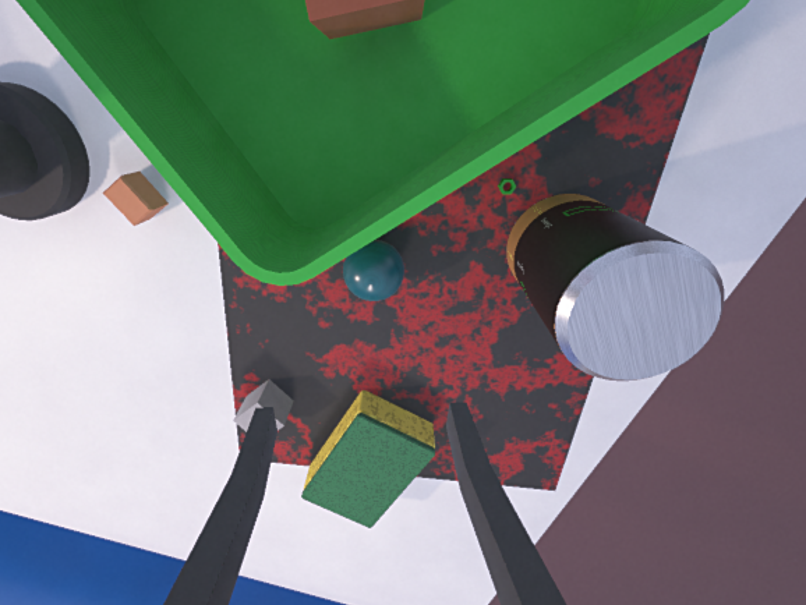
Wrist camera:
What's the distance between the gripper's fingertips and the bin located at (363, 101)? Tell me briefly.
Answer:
About 194 millimeters straight-line.
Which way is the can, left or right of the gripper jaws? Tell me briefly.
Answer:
Hmm, right.
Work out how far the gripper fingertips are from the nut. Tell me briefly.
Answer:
About 186 millimeters from the nut.
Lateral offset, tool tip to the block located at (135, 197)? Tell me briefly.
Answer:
Probably 150 millimeters left.
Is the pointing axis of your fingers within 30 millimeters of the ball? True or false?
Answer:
True
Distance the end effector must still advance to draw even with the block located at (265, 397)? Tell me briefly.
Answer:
Looks like 133 millimeters.
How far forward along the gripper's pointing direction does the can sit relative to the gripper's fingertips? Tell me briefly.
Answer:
46 millimeters more.
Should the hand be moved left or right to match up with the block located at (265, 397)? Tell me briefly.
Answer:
My answer: left.
